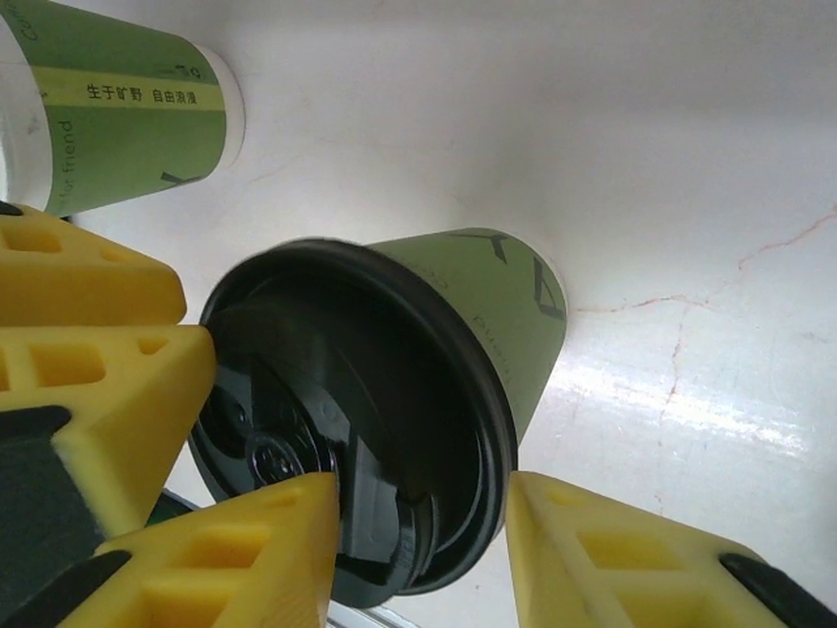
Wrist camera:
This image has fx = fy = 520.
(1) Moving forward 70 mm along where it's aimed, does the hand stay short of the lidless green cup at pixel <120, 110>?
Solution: yes
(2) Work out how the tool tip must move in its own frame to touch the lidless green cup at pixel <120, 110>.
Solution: Shift 110 mm to the left, 55 mm up and 128 mm forward.
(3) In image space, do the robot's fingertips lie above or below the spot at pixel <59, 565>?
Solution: In the picture, the robot's fingertips are above the spot at pixel <59, 565>.
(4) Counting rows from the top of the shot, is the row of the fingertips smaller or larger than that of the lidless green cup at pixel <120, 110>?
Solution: The row number is larger for the fingertips.
